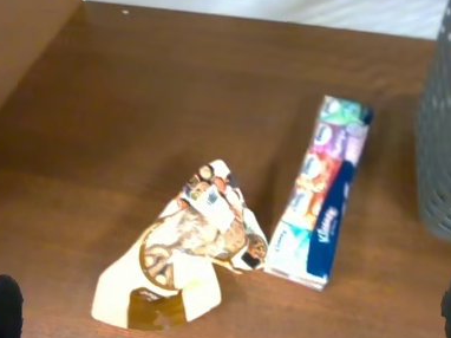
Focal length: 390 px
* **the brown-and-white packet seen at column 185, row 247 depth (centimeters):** 45.0
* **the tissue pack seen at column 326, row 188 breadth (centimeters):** 6.8
